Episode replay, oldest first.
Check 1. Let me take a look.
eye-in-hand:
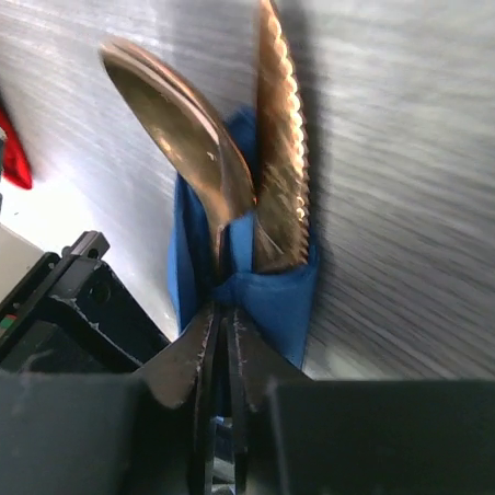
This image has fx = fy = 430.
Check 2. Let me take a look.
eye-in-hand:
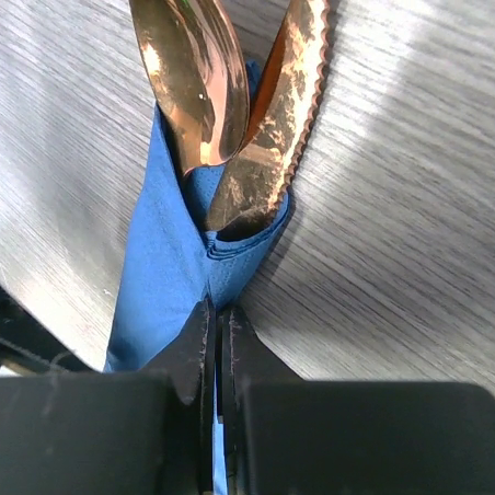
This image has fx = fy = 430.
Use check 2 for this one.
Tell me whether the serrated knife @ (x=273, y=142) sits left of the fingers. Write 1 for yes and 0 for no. 0
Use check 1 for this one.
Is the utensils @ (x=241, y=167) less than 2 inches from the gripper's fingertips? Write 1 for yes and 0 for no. 0
